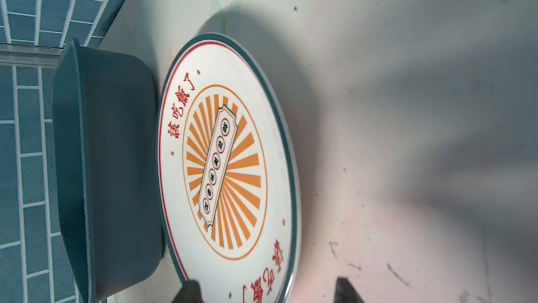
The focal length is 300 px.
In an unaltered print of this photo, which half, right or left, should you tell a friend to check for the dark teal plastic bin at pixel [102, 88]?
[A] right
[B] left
[B]
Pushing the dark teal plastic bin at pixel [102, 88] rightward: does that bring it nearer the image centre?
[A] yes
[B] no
[A]
